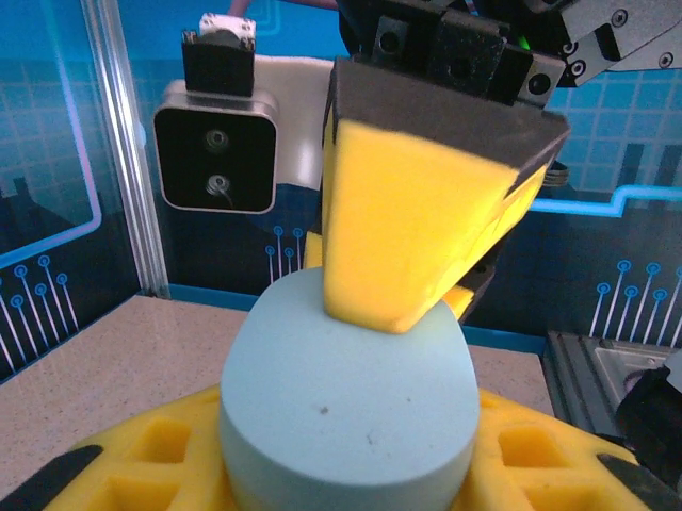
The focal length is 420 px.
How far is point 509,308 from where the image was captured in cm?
65.6

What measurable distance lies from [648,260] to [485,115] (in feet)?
2.088

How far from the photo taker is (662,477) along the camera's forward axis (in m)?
0.308

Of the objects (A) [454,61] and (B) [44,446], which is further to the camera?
(B) [44,446]

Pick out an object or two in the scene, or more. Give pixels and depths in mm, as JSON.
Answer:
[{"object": "case", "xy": [346, 389], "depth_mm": 60}]

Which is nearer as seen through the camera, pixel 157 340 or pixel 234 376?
pixel 234 376

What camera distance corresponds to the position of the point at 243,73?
137 mm

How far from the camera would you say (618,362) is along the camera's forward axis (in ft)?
1.900

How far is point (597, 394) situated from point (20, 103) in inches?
33.63

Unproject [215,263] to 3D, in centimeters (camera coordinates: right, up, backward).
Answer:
(-23.8, -1.6, -79.0)

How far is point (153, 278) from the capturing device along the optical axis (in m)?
0.811

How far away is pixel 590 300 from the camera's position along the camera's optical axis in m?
0.616

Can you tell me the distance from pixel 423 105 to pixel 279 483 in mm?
68

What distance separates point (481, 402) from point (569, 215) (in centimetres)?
59.5

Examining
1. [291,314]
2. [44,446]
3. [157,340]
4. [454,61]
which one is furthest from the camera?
[157,340]

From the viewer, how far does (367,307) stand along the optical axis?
0.072 m

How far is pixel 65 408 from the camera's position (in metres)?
0.508

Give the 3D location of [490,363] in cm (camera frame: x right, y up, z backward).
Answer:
(21.3, -15.4, -58.6)
